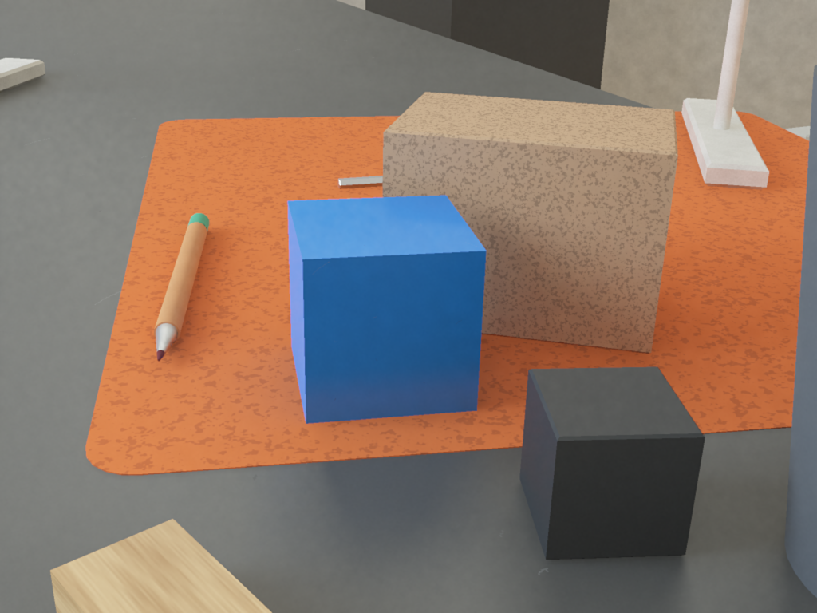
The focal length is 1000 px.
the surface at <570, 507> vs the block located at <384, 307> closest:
the surface at <570, 507>
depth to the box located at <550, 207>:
12.5 in
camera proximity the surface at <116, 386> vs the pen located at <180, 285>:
the surface at <116, 386>
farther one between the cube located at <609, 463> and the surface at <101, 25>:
the surface at <101, 25>
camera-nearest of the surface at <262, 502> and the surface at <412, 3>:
the surface at <262, 502>
